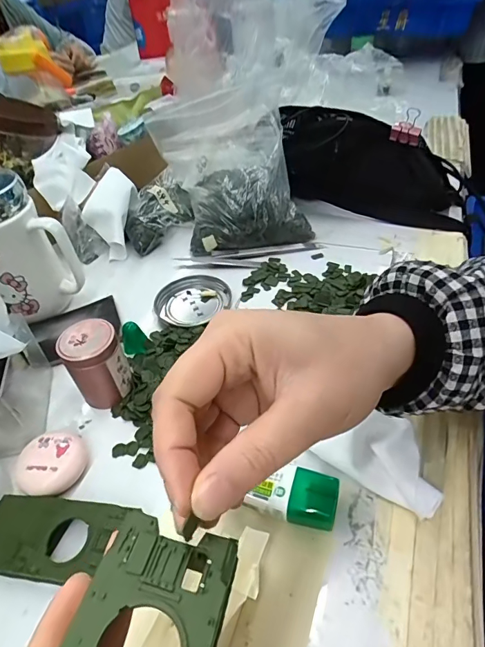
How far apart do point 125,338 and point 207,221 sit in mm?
179

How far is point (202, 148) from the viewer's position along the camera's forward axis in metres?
0.50

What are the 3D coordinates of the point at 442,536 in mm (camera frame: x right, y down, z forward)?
(124, 131, 253)

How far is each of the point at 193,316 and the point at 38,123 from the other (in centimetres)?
33.0

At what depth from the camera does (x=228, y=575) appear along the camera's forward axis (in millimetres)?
144

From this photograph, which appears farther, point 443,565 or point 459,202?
point 459,202

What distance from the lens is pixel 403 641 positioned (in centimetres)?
22.0

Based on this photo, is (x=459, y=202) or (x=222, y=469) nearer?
(x=222, y=469)

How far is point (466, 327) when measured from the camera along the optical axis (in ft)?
0.68

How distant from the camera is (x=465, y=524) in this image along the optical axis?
0.26 metres

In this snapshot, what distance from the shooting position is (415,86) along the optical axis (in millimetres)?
862

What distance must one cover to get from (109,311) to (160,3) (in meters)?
0.81

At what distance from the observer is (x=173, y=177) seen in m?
0.52

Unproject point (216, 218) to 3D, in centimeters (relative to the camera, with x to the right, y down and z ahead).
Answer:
(-3.0, -12.2, 47.5)

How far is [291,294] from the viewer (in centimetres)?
42.9

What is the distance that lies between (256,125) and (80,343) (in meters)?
0.33

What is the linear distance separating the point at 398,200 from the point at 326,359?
41.2cm

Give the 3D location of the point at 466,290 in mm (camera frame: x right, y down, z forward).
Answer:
(115, -17, 209)

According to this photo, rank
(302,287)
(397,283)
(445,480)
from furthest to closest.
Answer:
(302,287), (445,480), (397,283)

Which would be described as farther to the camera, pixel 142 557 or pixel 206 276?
pixel 206 276

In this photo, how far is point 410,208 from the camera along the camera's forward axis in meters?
0.52

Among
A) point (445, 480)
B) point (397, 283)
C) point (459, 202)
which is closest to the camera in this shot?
point (397, 283)

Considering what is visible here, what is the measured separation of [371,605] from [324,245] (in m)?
0.36
